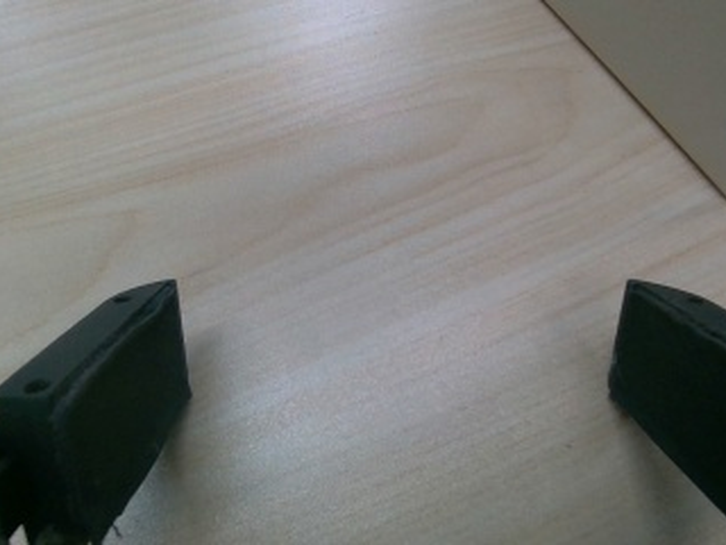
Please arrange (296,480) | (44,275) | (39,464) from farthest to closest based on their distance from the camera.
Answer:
(44,275)
(296,480)
(39,464)

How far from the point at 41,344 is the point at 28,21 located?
0.15 metres

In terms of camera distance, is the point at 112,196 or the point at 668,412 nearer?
the point at 668,412

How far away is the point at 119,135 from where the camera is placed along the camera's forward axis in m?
0.17

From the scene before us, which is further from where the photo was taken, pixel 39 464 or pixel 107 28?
pixel 107 28

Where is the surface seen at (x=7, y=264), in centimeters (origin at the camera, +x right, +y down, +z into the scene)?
(-10.5, -0.2, 14.1)

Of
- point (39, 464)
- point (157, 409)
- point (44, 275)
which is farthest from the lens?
point (44, 275)

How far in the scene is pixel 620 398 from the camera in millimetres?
111

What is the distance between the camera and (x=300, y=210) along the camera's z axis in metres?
0.15

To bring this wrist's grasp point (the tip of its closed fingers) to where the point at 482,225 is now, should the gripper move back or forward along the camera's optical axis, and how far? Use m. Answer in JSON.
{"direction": "forward", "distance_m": 0.035}

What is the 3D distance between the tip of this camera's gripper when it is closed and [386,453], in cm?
3.5

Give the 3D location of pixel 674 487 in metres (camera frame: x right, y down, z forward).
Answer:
(0.072, 0.049, 0.115)

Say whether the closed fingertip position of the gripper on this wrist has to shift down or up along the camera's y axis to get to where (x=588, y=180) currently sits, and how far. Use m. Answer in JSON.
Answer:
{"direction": "up", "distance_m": 0.037}

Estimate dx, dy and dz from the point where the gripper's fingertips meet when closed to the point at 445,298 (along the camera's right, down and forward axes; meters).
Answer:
(0.017, 0.000, 0.023)

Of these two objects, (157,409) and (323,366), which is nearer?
(157,409)

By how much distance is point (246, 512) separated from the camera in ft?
0.36

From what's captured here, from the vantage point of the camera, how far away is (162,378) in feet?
0.28

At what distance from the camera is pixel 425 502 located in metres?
0.11

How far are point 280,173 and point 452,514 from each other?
10.8cm

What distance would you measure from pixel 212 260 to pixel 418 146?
0.08 m

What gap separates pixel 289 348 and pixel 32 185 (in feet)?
0.34

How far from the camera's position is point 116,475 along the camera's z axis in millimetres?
72

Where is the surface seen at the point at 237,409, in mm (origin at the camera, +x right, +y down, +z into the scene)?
(-31, 34, 121)

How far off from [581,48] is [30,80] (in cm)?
20.8

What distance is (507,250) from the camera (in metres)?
0.14

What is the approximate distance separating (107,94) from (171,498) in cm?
14.2

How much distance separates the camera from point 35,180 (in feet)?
0.51
